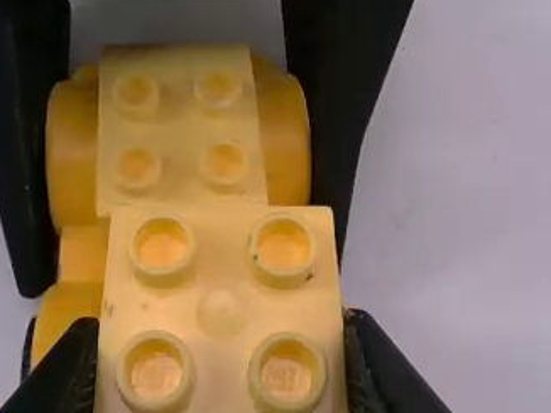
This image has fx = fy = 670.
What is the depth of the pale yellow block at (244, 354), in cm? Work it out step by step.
Physical size ≈ 3.1 cm
Endpoints: (100, 354), (342, 354)
Apparent size = 342 - 100 = 242 px
Distance = focal length × physical size / apparent size = 670 × 3.1 / 242 = 8.6 cm
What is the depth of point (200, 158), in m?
0.11
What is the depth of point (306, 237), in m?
0.09
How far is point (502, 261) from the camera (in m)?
0.16
